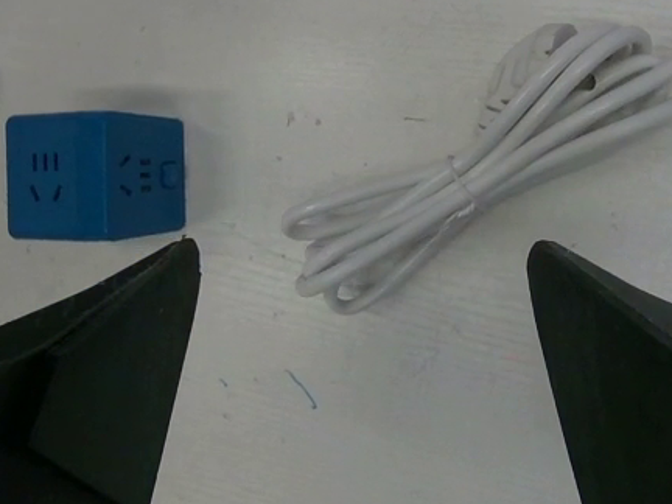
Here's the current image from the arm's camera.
Is the blue cube socket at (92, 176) too wide for gripper fingers that max out at 3.1 inches? -> no
camera fixed. does the blue cube socket move left or right to get centred horizontally? -> right
